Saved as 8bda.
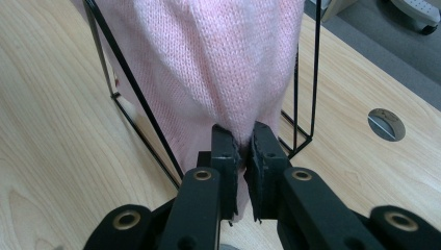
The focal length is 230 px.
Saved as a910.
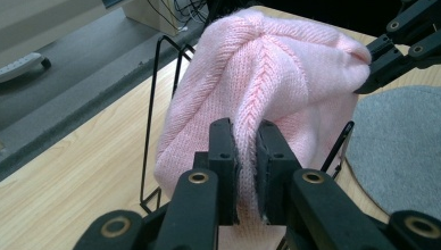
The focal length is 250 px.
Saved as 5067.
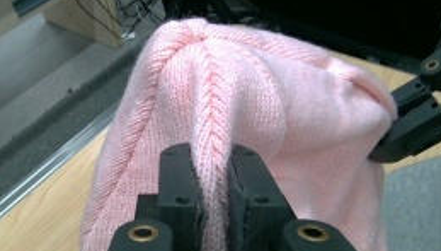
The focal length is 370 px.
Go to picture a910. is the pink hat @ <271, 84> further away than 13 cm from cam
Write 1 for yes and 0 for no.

0

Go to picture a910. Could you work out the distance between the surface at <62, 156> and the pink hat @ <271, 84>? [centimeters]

Straight line: 36.1 cm.

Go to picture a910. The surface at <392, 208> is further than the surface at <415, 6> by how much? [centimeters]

Estimated 8.9 cm.

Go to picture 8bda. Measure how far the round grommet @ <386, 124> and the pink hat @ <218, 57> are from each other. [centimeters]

Estimated: 32.2 cm.

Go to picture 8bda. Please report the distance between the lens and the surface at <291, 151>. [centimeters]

About 26.2 cm from the camera.

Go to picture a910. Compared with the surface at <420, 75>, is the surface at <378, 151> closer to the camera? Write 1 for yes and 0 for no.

1

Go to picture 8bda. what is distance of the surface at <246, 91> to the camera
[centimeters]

About 8.5 cm from the camera.

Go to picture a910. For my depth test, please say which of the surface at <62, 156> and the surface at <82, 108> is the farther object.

Farther: the surface at <82, 108>

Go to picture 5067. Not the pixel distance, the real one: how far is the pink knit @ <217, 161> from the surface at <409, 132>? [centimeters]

I'd say 12.5 cm.

